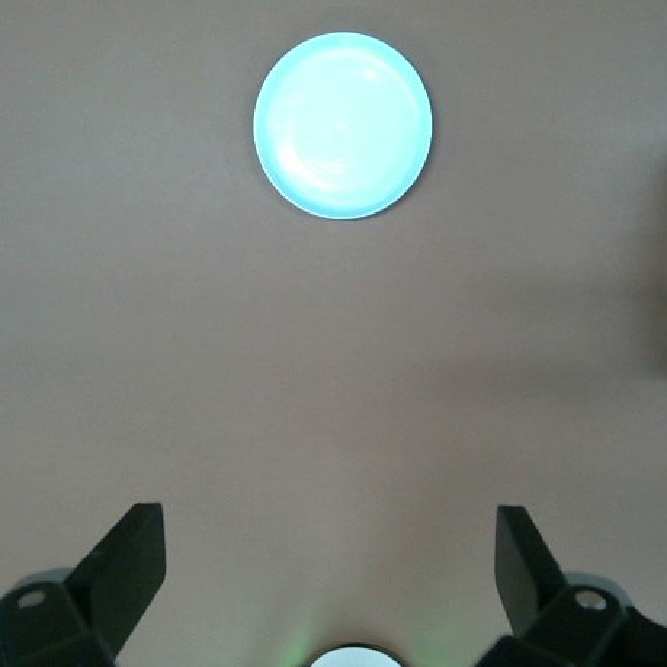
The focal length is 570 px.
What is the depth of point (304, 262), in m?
0.629
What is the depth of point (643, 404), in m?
0.636
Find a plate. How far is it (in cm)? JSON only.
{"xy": [342, 114], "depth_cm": 59.0}
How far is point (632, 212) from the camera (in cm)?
59.7
